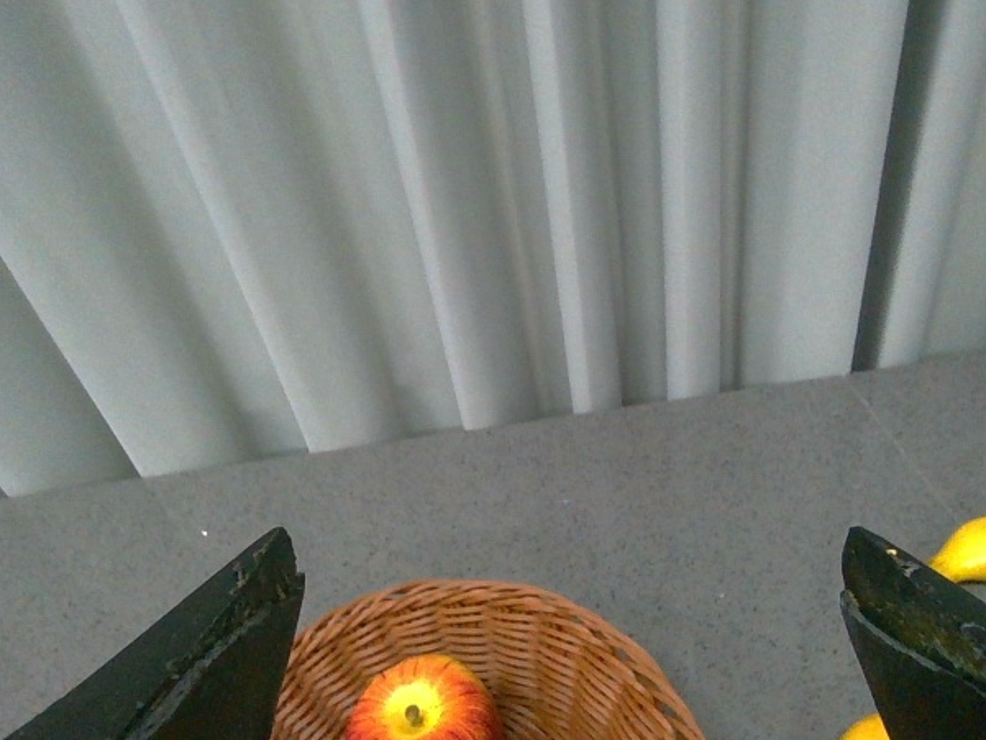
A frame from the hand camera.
### how far ahead along the gripper direction is the wicker basket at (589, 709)
Use a full sentence.
In the gripper's forward direction, the gap from the tips to the wicker basket measures 4.7 inches.

### how far ahead along the gripper direction is the long curved bright-yellow banana at (983, 550)
Use a full sentence.
In the gripper's forward direction, the gap from the tips to the long curved bright-yellow banana at (983, 550) measures 7.6 inches.

### gripper cam: up or down to line up with the wicker basket? Use a full sentence.
To face the wicker basket head-on, the arm should shift in its camera frame down.

### The long curved bright-yellow banana at (983, 550): how far above or below the gripper axis, as the wrist camera sees it? Use a full sentence.
To line the gripper up with the long curved bright-yellow banana at (983, 550) in its own frame, it must move 7.2 inches down.

### lateral delta fingertips to the wicker basket
Use a full sentence.
To be in line with the wicker basket, the fingertips should slide 1.4 inches right.

### Please say whether the long curved bright-yellow banana at (983, 550) lies to the right of the robot's hand. Reply YES or NO.
YES

